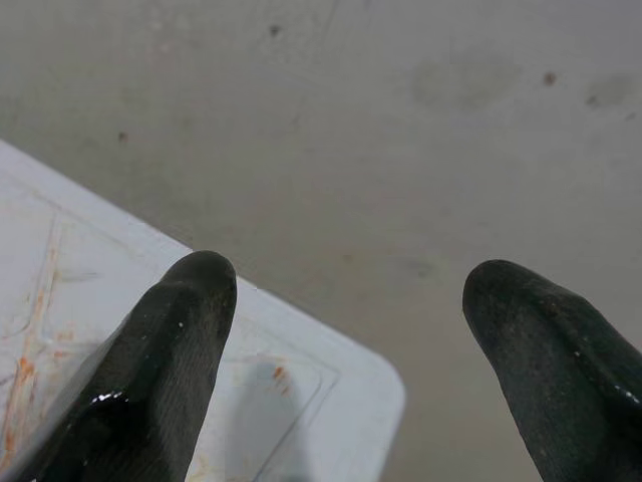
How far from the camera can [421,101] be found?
0.338 metres

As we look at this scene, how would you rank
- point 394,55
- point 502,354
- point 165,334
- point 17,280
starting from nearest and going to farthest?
point 165,334
point 502,354
point 17,280
point 394,55

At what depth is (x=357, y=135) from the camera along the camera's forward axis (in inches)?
14.67

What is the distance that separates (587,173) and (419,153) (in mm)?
128

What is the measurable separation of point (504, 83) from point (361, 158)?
13.1 centimetres

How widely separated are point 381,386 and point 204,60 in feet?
1.258

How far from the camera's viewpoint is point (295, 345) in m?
0.175

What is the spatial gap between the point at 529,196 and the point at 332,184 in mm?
175

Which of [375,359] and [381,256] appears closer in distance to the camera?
[375,359]

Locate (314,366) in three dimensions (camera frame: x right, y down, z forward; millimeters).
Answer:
(-5, 51, 169)

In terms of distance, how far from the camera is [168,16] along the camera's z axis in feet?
1.385

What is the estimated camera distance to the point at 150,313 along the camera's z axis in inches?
2.70

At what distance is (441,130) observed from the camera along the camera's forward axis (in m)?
0.339

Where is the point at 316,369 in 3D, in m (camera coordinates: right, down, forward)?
(-0.004, 0.052, 0.168)

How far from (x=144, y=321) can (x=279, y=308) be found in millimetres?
125

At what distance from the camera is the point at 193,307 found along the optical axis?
0.238 feet

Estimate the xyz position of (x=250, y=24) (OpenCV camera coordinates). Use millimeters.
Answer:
(-72, -208, 384)

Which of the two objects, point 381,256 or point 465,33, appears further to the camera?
point 381,256

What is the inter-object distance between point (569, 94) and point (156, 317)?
32.8 cm

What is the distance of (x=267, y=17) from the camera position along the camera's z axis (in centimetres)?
37.4

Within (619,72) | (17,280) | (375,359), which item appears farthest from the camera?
(619,72)

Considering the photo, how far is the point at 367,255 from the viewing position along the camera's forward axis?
408 millimetres

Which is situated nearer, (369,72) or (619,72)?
(619,72)
